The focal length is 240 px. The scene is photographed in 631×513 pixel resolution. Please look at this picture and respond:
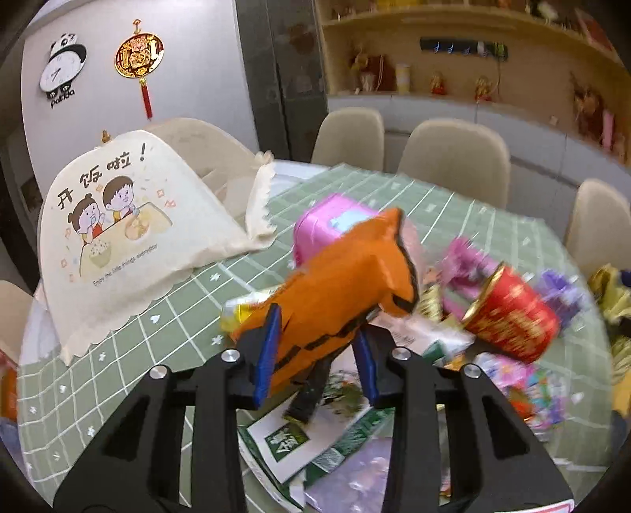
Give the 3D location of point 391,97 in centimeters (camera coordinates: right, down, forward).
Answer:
(36.9, -73.6, 94.6)

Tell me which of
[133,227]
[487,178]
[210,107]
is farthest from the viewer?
[210,107]

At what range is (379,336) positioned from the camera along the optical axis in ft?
0.29

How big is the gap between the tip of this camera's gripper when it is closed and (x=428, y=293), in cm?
12.2

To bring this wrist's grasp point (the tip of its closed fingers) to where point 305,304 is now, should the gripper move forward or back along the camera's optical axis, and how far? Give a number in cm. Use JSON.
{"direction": "back", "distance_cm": 2.9}

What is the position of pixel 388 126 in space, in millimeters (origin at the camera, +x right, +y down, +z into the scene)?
(368, -620, 1046)

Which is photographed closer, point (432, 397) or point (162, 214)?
point (432, 397)

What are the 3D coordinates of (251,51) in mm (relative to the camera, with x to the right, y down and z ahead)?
(-481, -1528, 1335)

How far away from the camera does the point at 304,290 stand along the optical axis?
104 mm

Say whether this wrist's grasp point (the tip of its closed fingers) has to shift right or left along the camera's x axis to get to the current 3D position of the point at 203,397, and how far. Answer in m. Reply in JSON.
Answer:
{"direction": "left", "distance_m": 0.031}

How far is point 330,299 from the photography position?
0.313 ft

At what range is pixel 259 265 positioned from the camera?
12.12 inches

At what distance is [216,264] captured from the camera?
1.047 ft

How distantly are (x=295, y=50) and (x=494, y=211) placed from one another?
1.48 metres

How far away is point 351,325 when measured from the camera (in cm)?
9.4

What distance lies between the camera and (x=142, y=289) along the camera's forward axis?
0.866ft

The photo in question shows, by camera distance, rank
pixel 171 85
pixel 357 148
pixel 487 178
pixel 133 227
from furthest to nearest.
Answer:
1. pixel 171 85
2. pixel 357 148
3. pixel 487 178
4. pixel 133 227

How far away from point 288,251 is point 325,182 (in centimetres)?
24.8

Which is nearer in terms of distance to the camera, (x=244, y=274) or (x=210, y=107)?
(x=244, y=274)

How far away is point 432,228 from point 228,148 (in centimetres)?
51.1

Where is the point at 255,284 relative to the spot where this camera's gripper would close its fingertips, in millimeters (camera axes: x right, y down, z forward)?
(-68, 5, 148)

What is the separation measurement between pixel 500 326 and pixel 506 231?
0.25m

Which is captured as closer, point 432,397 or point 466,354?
point 432,397

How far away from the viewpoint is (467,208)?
0.38m

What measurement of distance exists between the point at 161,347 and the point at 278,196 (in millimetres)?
360

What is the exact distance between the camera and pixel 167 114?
4.249ft

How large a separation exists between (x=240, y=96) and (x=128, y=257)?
6.189 ft
